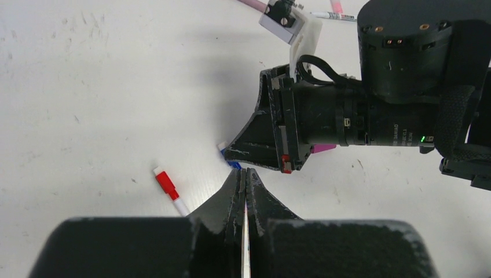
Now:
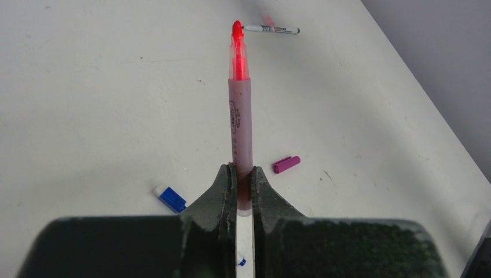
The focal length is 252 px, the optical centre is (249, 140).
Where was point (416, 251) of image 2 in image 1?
on the gripper
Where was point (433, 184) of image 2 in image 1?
[477, 196]
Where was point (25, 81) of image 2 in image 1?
[135, 52]
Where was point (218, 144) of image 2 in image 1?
hidden
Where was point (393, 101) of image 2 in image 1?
hidden
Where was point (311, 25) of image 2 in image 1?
hidden
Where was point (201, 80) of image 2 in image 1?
[262, 62]
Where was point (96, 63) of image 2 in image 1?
[182, 41]
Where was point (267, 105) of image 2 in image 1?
hidden
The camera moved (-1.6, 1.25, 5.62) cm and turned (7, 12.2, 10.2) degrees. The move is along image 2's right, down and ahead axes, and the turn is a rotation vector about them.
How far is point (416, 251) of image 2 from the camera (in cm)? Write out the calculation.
In image 1: it moves with the camera, so can't triangulate
Depth ≈ 3.1 cm
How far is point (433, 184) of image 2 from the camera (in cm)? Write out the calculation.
In image 1: (477, 196)
Lens distortion: small
With the camera's turn undone = (477, 196) rotated by (-7, -12.2, -10.2) degrees = (406, 186)
Shift in x = 406 − 433 = -27 px
Pixels from centre = 406 − 249 = 157 px
Depth = (focal length × move right − pixels from centre × move ahead) ÷ shift = (252 × (-1.6) − 157 × 5.62) ÷ (-27) = (-403.2 − 882.34) ÷ (-27) = -1285.54 ÷ (-27) = 47.6 cm
